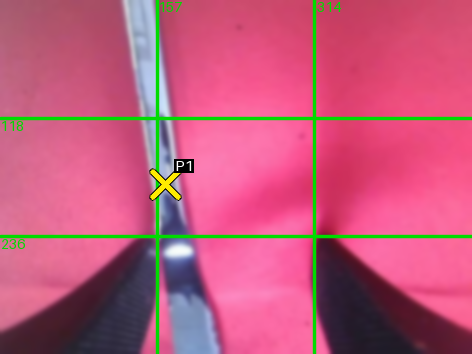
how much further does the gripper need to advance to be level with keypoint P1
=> 0.01 metres
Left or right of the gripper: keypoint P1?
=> left
